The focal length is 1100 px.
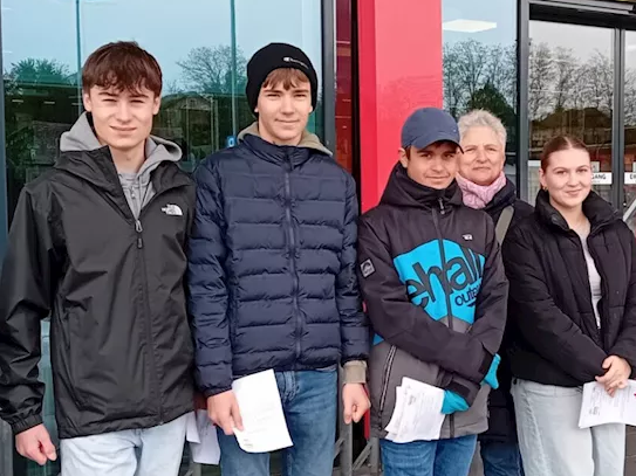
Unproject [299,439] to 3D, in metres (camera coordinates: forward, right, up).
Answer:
(3.06, -0.05, -0.56)

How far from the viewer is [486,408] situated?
324 cm

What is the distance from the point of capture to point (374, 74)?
5.03 metres

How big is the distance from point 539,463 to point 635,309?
1.82 ft

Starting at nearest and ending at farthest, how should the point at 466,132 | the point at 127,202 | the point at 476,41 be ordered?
the point at 127,202 < the point at 466,132 < the point at 476,41

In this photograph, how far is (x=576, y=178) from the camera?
3.22 meters

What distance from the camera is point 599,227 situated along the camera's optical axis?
10.8 ft

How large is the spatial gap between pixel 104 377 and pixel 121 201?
1.45 ft

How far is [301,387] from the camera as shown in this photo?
9.89 ft

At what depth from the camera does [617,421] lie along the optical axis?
3219mm

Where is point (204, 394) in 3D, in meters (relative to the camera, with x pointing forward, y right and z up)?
(2.94, -0.30, -0.42)

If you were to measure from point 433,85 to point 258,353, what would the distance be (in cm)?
259

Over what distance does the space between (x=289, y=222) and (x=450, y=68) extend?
9.24 feet

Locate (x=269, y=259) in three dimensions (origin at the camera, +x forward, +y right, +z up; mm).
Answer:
(2958, -127, -57)

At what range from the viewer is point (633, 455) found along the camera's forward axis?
587cm

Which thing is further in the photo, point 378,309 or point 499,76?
point 499,76

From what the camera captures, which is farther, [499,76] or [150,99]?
[499,76]

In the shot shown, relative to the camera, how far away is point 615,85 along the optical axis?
6536 millimetres

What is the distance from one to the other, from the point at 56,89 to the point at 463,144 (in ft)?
6.23

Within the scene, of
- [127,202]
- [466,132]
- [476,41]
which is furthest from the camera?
[476,41]

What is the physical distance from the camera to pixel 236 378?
2.93 m

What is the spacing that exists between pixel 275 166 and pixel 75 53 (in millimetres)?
1854

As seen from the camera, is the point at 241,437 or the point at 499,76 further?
the point at 499,76
